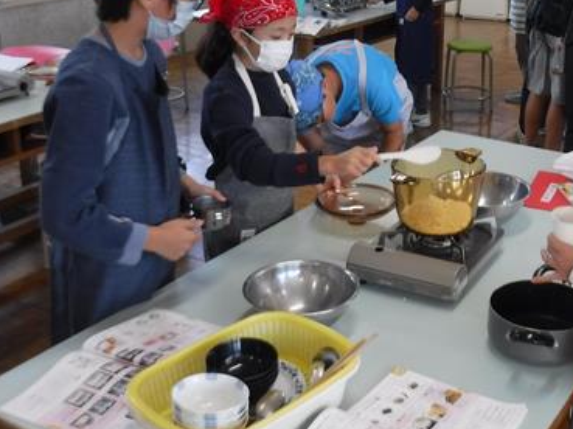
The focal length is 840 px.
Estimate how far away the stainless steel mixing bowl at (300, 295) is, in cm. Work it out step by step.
Edge pixels: (245, 280), (354, 296)
True span: about 23.3 cm
Apparent span = sqrt((354 - 245)^2 + (296 - 280)^2) = 110 px
Depth = focal length * true span / apparent span = 840 * 23.3 / 110 = 177.9 cm
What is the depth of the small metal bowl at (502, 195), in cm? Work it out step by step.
Edge pixels: (510, 174), (498, 225)
True span: about 14.1 cm
Apparent span = sqrt((510 - 498)^2 + (225 - 174)^2) = 52 px
Depth = focal length * true span / apparent span = 840 * 14.1 / 52 = 227.8 cm
